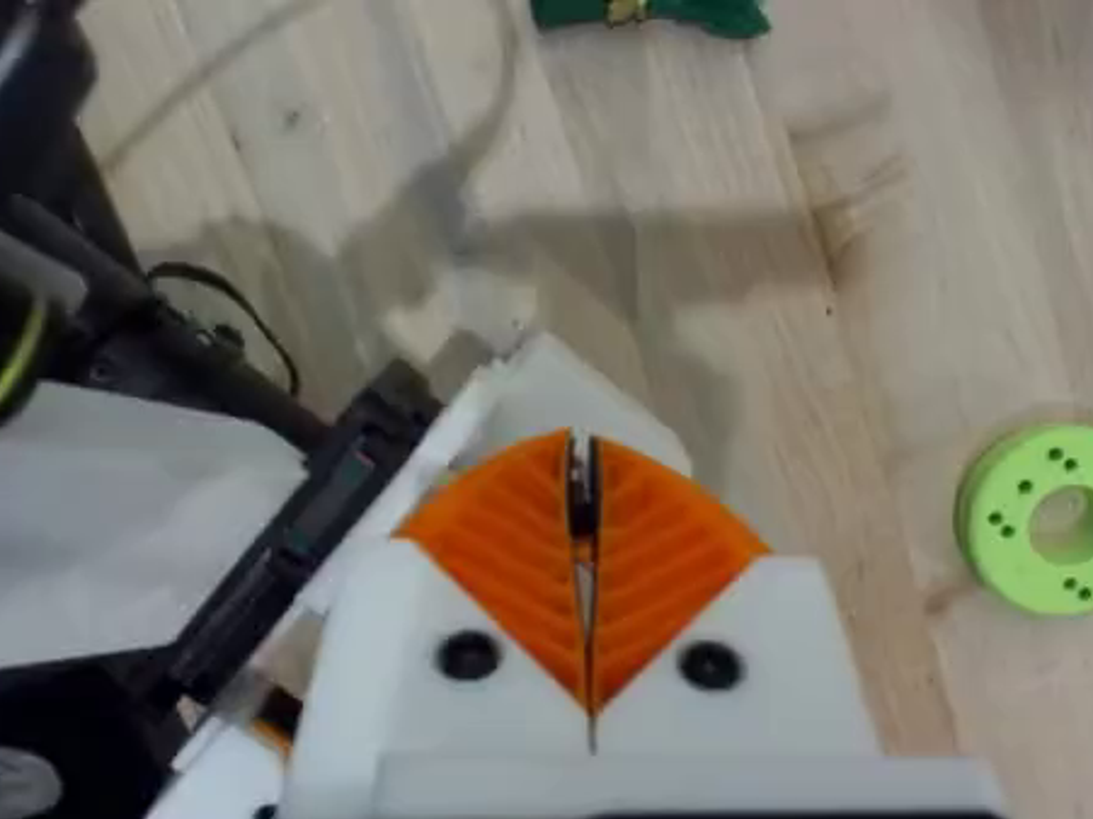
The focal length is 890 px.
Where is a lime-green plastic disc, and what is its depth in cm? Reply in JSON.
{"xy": [1062, 507], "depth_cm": 41.5}
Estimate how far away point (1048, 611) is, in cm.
40.9
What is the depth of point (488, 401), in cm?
21.2
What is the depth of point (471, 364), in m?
0.403
